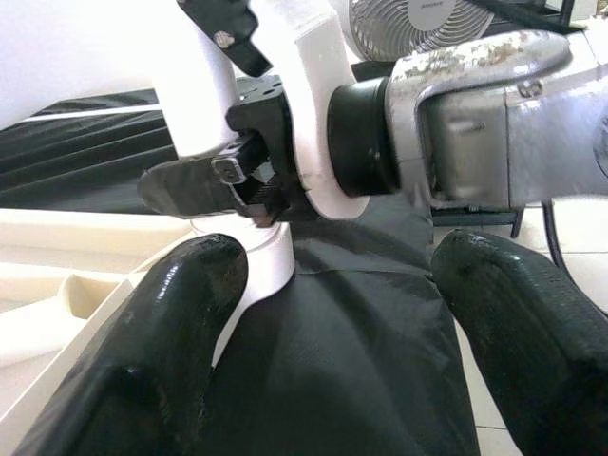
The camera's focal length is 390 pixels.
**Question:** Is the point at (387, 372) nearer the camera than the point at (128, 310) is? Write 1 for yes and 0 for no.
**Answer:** 0

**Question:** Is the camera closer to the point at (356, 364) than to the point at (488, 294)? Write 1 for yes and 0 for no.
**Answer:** 0

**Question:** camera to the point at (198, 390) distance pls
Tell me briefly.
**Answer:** 2.8 inches from the camera.

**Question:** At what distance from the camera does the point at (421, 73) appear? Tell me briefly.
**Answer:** 4.6 inches from the camera.

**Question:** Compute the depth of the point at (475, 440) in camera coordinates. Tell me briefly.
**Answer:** About 6.3 inches from the camera.

